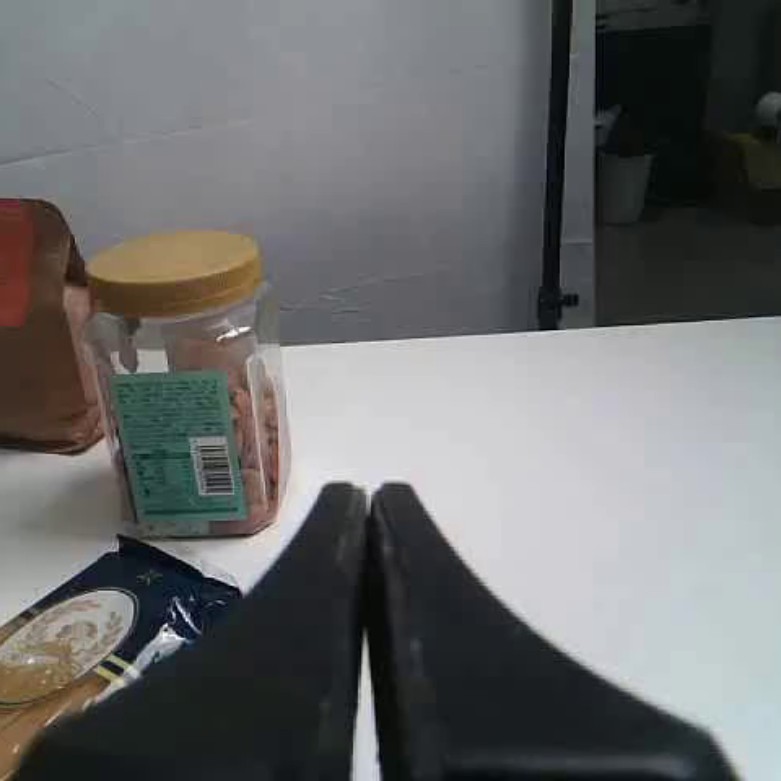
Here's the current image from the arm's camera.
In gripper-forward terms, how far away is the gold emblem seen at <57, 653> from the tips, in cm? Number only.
19.4
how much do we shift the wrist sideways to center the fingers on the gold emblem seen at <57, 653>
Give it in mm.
left by 133
